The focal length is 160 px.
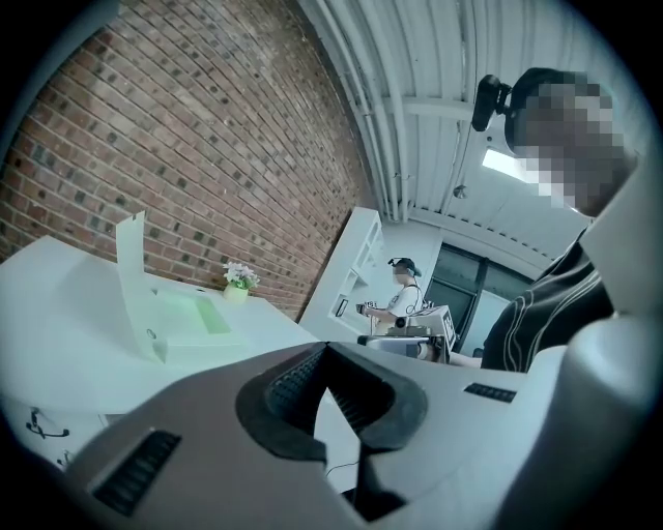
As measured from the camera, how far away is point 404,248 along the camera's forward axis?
249.2 cm

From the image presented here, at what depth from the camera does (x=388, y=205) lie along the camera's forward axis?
2.352 m

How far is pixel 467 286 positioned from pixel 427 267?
0.876m

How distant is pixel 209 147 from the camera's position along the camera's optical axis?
48.4 cm

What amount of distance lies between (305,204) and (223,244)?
0.643 metres

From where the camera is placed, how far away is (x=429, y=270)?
2256 millimetres

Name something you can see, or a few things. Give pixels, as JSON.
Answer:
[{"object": "folder", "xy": [171, 316]}]

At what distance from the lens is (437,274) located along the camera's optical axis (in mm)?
2414

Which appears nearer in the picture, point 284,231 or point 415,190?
point 284,231

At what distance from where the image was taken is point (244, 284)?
29.70 inches

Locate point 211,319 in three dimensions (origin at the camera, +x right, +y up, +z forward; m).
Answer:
(-0.397, -0.186, 0.448)

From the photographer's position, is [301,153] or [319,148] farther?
[319,148]

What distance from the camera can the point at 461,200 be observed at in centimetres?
179.1

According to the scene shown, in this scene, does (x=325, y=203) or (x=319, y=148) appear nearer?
(x=319, y=148)

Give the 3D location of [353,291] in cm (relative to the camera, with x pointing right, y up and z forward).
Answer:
(41.8, -42.2, 247.8)

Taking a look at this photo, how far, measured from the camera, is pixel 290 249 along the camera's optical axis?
1.158 meters

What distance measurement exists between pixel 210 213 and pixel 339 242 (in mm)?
1178

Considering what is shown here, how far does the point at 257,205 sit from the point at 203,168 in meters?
0.344
